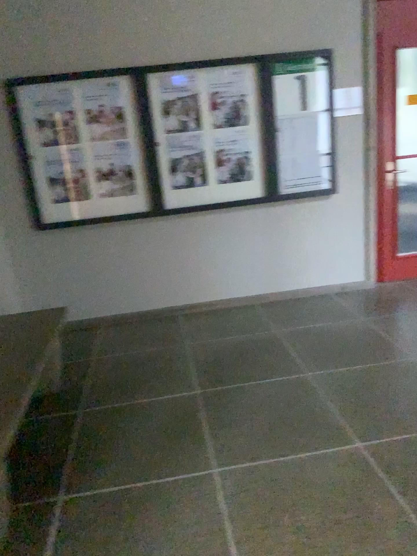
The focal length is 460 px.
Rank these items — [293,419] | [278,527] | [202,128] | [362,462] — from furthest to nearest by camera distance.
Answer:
[202,128] → [293,419] → [362,462] → [278,527]

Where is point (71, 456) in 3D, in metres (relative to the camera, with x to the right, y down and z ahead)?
(-0.66, 0.89, 2.24)

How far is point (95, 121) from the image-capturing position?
3549 millimetres

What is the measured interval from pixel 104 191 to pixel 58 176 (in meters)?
0.36

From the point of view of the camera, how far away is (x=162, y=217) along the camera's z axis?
3852 mm

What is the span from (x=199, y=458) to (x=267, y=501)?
15.8 inches

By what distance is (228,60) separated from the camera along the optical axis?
11.8ft

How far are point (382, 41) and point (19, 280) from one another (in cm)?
356

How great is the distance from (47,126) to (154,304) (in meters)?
1.65

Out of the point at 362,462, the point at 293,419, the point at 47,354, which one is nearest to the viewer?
the point at 362,462

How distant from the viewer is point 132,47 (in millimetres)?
3471

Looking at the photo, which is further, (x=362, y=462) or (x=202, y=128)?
(x=202, y=128)

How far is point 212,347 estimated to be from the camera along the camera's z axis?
129 inches

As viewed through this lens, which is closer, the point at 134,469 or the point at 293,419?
the point at 134,469

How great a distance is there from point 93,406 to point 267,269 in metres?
2.01

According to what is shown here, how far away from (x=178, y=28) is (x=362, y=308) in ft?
8.48

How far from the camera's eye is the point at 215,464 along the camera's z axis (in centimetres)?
209

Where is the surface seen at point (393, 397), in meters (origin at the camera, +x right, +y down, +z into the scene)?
(0.99, 0.67, 2.46)

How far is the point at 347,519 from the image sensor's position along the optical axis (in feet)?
5.70

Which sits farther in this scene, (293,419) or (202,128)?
(202,128)

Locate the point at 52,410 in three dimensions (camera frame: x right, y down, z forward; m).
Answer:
(-0.89, 0.80, 2.66)

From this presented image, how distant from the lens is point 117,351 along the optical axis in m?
3.35

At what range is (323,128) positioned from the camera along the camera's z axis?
3836 mm
